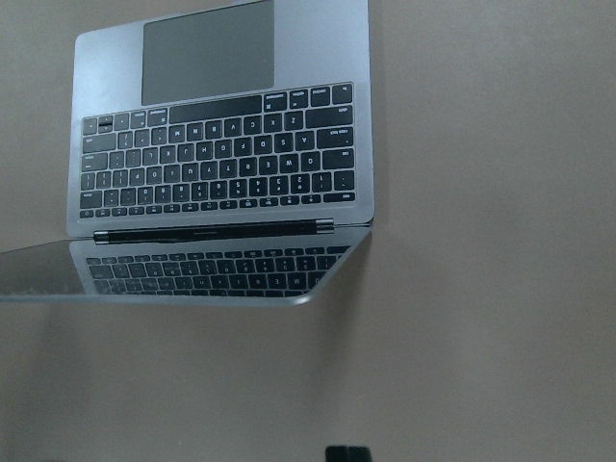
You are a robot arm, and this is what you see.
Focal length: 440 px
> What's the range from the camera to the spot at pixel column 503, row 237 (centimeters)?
34.0
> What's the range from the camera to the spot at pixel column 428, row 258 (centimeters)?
35.3
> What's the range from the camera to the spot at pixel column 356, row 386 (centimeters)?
35.9
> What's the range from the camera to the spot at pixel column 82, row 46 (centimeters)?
46.2
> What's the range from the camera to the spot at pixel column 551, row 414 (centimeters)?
32.0
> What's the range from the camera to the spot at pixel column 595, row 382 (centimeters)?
31.4
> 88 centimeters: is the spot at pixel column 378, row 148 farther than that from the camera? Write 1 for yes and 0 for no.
0
